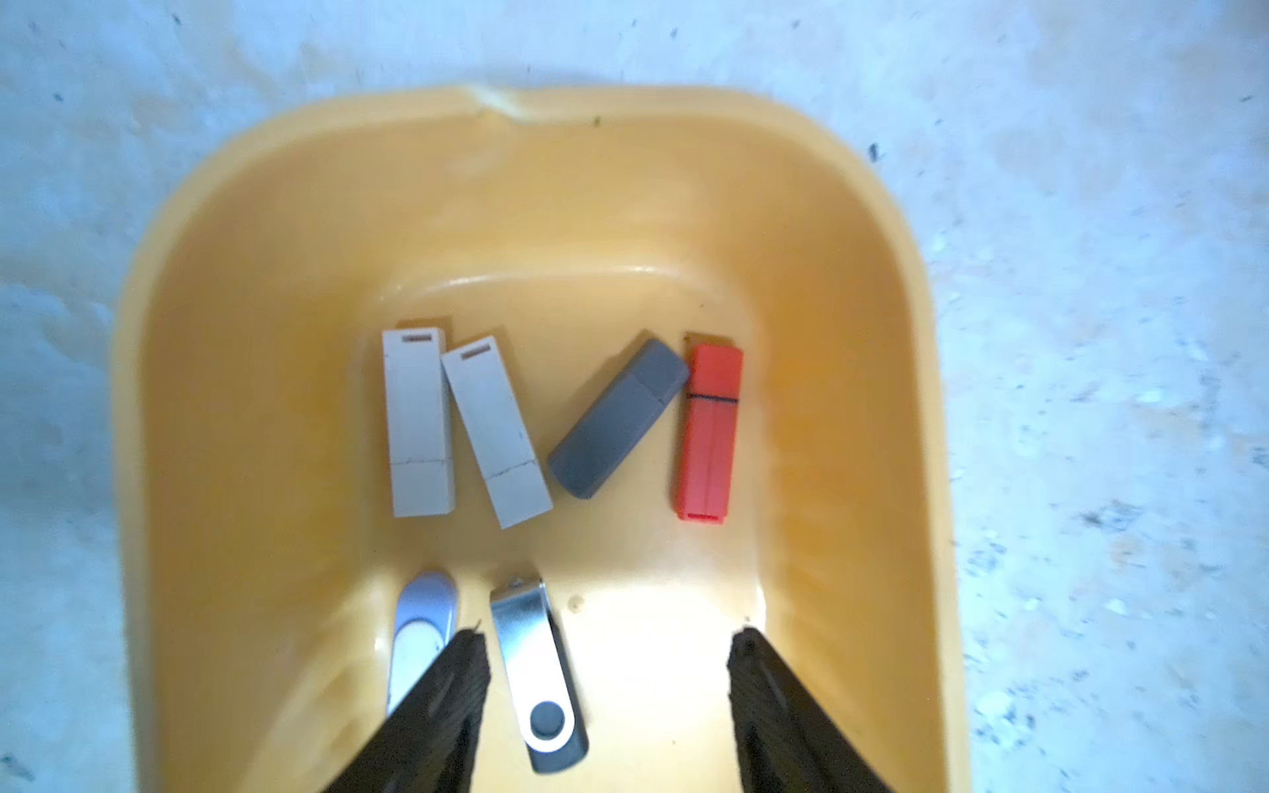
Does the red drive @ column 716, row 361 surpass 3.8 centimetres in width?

No

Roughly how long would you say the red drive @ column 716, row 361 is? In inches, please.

2.1

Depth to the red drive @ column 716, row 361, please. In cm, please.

14.5

